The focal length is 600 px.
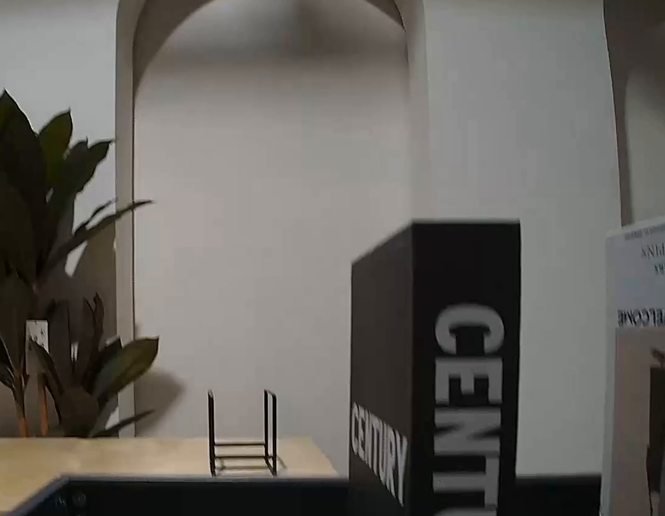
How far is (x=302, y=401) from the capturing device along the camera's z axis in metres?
1.649

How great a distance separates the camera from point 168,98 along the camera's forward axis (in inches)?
68.10

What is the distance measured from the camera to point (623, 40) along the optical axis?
1907mm

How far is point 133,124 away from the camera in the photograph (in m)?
1.690

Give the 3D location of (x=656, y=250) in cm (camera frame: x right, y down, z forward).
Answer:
(19.3, -0.8, 37.3)

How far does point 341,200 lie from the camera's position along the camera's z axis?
1732 millimetres

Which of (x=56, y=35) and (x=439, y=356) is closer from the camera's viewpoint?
(x=439, y=356)

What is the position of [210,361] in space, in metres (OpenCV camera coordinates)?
(-0.328, 0.275, 1.641)

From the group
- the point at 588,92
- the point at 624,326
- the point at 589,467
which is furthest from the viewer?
the point at 588,92

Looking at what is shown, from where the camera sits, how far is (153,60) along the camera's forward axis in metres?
1.741

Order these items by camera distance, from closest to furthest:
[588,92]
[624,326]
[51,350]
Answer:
[624,326], [51,350], [588,92]

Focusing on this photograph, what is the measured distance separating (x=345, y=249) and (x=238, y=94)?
53.2cm

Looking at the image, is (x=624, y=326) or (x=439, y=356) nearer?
(x=439, y=356)

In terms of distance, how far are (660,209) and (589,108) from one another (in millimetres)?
425

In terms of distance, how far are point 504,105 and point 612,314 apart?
1.309 meters

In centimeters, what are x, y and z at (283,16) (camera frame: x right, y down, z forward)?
(-12.8, -69.5, 179.2)

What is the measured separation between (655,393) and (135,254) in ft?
4.919

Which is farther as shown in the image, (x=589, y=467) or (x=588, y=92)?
(x=588, y=92)

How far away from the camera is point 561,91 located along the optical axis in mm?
1652

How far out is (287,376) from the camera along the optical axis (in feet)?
5.429

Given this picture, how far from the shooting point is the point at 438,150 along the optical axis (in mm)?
1597

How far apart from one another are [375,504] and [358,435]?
0.196 ft

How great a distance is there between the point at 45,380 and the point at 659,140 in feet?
6.059
